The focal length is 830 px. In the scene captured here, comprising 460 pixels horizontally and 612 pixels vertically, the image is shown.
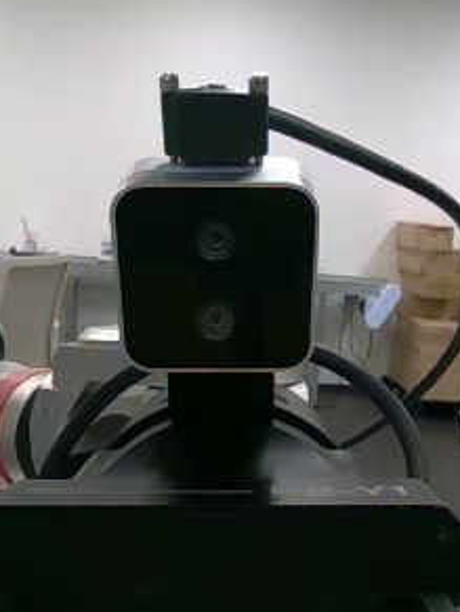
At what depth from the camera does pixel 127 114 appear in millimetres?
5113

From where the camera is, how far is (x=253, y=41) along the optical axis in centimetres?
517.6

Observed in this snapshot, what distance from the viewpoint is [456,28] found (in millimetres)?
5311

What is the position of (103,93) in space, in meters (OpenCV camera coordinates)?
(-0.744, -1.248, 5.092)

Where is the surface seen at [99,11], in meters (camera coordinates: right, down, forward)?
(-0.761, -1.716, 5.077)

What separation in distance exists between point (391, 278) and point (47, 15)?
102.64 inches

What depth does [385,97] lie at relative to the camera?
527.1cm

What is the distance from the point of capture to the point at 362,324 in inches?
210.86

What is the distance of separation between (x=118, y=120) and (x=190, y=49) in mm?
606

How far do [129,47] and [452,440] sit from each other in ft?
9.819

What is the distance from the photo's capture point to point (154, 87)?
201.71 inches

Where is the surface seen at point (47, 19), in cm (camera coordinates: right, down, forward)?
(-106.3, -165.6, 504.6)

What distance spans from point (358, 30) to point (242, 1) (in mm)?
728

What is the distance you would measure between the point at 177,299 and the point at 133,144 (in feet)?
16.589

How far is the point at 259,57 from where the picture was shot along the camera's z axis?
5.182 m

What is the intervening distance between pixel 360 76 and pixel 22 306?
10.112ft

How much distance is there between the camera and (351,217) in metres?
5.283

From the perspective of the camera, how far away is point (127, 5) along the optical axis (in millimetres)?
5092
